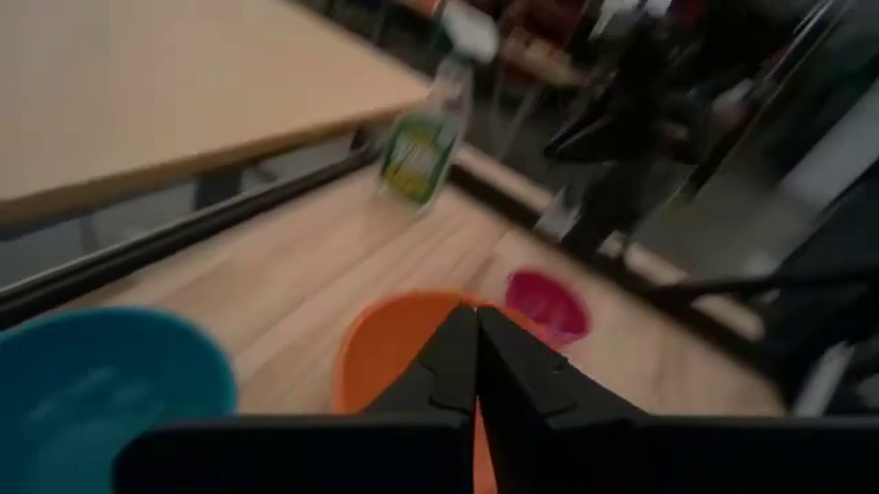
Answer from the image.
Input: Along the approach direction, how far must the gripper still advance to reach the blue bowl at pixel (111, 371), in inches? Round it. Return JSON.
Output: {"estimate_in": 7}
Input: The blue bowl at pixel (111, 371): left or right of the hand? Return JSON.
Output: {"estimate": "left"}
